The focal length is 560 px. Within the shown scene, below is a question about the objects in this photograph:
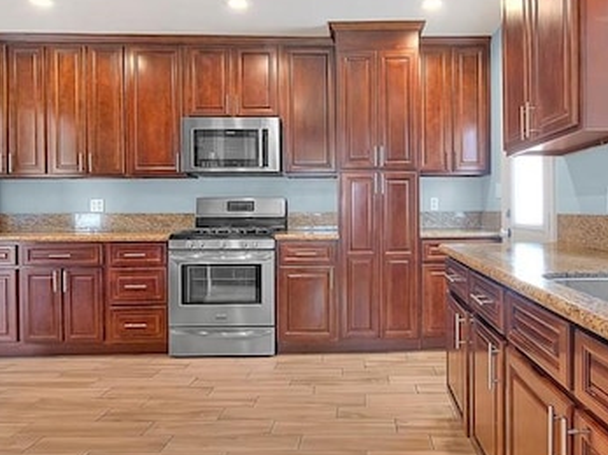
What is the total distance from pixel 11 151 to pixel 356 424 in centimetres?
345

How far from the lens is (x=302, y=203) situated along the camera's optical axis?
4.78 m

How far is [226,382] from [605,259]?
2.49 m

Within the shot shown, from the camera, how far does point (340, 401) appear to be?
3.23 m

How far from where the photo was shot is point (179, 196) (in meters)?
4.86

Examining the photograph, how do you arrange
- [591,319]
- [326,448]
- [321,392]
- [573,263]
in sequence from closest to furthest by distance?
1. [591,319]
2. [573,263]
3. [326,448]
4. [321,392]

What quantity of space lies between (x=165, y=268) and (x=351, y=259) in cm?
138

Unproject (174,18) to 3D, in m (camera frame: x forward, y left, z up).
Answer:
(4.03, 0.92, 1.51)

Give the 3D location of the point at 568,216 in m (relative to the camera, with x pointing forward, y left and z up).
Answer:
(2.71, -1.35, 0.06)

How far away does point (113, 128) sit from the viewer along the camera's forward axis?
453cm

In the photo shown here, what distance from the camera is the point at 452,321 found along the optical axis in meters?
2.81

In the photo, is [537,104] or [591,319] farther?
[537,104]

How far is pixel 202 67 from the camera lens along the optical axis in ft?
14.7

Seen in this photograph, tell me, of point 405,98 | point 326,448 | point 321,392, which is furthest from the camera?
point 405,98

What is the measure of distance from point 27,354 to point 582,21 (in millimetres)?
4330

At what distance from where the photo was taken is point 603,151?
2.34m

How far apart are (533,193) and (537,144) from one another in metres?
1.45

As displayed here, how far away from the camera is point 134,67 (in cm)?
449

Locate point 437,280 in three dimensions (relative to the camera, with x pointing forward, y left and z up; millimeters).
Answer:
(4192, -1019, -401)

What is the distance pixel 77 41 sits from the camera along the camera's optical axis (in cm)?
449

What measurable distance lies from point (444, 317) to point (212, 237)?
183 centimetres

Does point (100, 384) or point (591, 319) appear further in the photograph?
point (100, 384)
